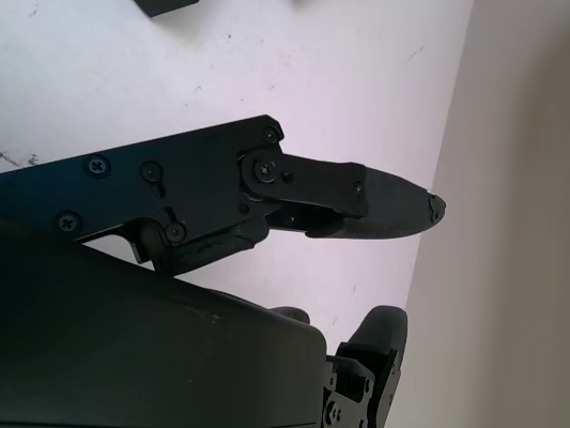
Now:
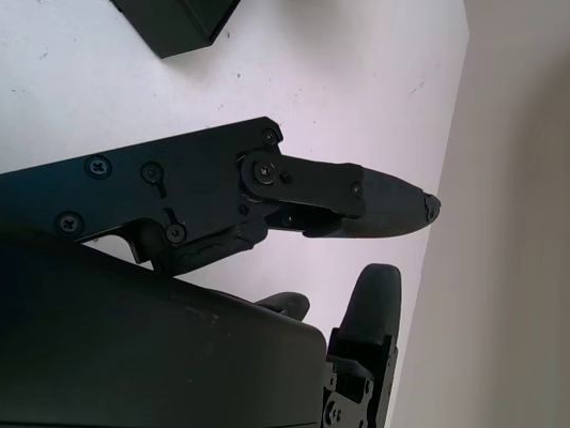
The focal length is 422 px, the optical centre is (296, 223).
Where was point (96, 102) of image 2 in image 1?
[87, 60]
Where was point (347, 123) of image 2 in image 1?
[341, 86]
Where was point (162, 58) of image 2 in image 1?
[150, 16]
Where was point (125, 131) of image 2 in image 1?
[117, 89]
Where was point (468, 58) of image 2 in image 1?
[471, 21]
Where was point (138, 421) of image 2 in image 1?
on the gripper
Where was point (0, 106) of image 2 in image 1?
out of view
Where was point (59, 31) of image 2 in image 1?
out of view
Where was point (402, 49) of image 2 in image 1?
[401, 12]
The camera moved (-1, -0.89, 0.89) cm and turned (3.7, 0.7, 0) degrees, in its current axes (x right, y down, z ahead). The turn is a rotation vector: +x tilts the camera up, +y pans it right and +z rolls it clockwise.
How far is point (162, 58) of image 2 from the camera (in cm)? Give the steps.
Same point in image 1: (150, 16)
Lens distortion: small
Corrected for the turn = (150, 16) rotated by (-3.7, -0.7, 0) degrees = (149, 48)
Disparity in x = 149 - 162 = -13 px
Pixels from centre = 149 - 296 = -147 px
Depth = (focal length · move right - pixels from centre · move ahead) / disparity = (422 · (-1) - (-147) · 0.89) / (-13) = (-422 - (-130.83)) / (-13) = -291.17 / (-13) = 22.4 cm
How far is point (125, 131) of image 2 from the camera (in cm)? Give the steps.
Same point in image 1: (117, 89)
Lens distortion: small
Corrected for the turn = (117, 89) rotated by (-3.7, -0.7, 0) degrees = (114, 118)
Disparity in y = 118 - 131 = -13 px
Pixels from centre = 118 - 223 = -105 px
Depth = (focal length · move down - pixels from centre · move ahead) / disparity = (422 · (-0.89) - (-105) · 0.89) / (-13) = (-375.58 - (-93.45)) / (-13) = -282.13 / (-13) = 21.7 cm
